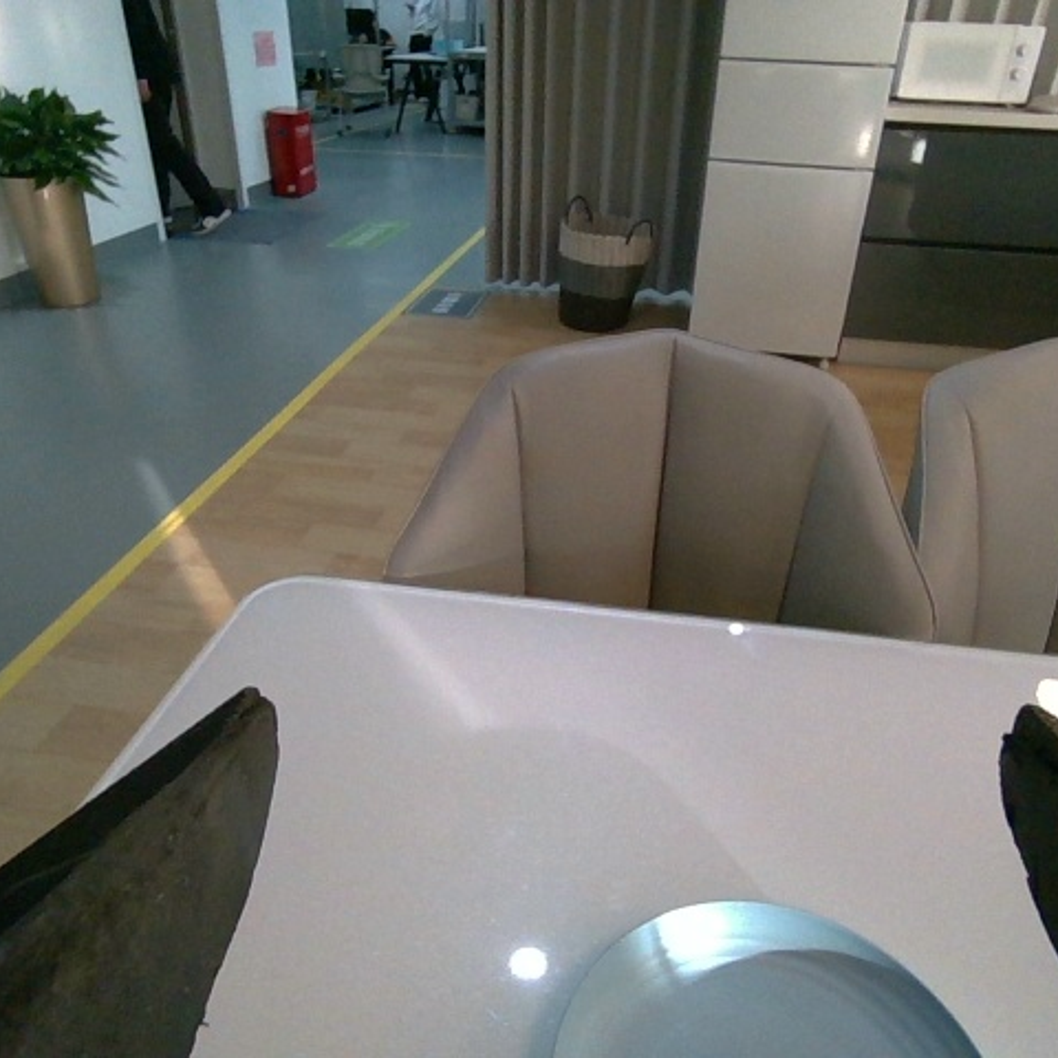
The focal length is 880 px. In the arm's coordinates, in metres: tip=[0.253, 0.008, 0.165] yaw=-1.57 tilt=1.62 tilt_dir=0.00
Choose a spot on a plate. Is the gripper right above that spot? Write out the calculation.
Plate: at (768, 995)
Where the gripper would land: below the image
Gap right in the image ≈ 0.110 m
Gap up in the image ≈ 0.204 m
Image right, in the arm's axes = (cos(yaw), sin(yaw)) = (cos(-1.57), sin(-1.57)) = (0.001, -1.000)
Image up, in the arm's axes = (-sin(yaw), cos(yaw)) = (1.000, 0.001)
Move = gap right × image right + gap up × image up = 0.110 × (0.001, -1.000) + 0.204 × (1.000, 0.001) = (0.204, -0.110) m
Target = tip + move = (0.253, 0.008) + (0.204, -0.110) = (0.457, -0.102) m
Length of the move = √(0.204² + (-0.110)²) = 0.232 m
Lined up (within 0.02 m)? 0.232 ≥ 0.02, so no
